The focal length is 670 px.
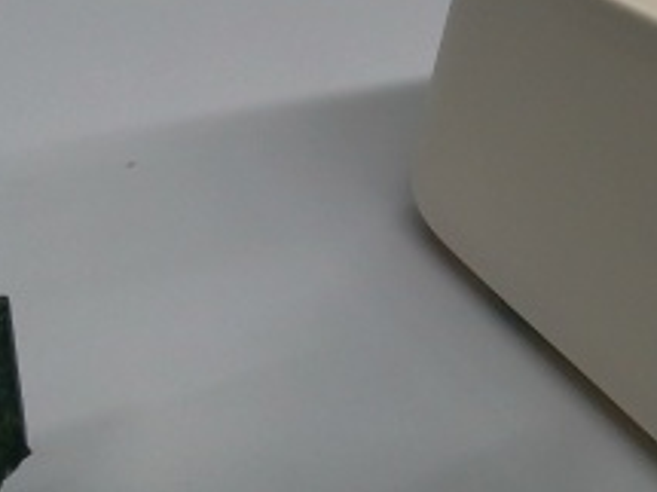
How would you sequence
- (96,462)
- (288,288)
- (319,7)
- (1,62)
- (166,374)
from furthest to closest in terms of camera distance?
(319,7), (1,62), (288,288), (166,374), (96,462)

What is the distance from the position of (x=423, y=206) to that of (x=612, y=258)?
65mm

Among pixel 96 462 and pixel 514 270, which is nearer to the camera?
pixel 96 462

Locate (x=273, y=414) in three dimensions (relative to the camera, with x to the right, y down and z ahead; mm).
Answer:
(-13, 40, 155)

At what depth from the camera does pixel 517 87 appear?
159mm

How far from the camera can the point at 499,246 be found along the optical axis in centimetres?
18.0

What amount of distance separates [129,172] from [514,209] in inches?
4.82

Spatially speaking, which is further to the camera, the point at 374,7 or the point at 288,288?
the point at 374,7

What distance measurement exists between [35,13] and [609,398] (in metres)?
0.276

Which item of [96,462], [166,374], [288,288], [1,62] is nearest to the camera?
[96,462]

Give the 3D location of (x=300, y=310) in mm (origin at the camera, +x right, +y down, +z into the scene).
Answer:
(-8, 18, 182)

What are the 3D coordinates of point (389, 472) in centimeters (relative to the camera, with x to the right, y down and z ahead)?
(1.4, 5.1, 14.8)

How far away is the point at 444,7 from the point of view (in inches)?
14.52

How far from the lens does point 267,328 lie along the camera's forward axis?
0.175 metres

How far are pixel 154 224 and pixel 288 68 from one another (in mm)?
119

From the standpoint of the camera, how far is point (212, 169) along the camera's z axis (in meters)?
0.225

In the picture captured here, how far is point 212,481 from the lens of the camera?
0.457ft

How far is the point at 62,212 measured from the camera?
19.7cm

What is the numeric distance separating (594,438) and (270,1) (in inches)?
10.32

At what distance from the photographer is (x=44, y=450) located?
0.452 ft

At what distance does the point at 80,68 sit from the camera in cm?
26.3

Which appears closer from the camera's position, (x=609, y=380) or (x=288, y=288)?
(x=609, y=380)

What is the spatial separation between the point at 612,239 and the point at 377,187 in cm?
9.6
